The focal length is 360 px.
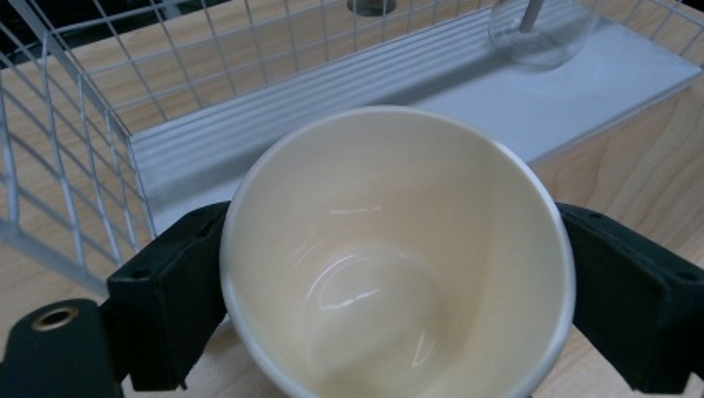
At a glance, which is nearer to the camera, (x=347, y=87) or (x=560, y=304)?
(x=560, y=304)

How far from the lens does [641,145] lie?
250mm

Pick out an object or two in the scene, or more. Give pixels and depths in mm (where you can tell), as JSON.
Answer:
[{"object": "clear glass", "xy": [538, 32]}, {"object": "cream cup", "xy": [399, 256], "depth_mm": 124}]

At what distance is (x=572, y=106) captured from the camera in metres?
0.248

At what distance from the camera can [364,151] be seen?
103 mm

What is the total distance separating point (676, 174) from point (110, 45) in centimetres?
45.6

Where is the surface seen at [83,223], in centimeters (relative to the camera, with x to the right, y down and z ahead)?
(-16.7, 1.5, 22.2)

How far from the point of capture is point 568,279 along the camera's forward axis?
7.7 centimetres

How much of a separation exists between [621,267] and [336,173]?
7.0cm

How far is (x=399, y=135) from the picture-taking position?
0.101 m

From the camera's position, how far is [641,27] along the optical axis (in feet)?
1.089

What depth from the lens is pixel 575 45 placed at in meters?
0.263

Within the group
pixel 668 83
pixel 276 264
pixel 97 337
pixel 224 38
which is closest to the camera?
pixel 97 337

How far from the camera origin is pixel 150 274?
2.50 inches

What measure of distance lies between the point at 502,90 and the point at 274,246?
0.226m

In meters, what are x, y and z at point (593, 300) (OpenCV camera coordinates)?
(0.052, 0.022, 0.077)

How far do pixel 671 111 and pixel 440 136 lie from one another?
277 mm

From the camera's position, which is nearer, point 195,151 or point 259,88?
point 195,151
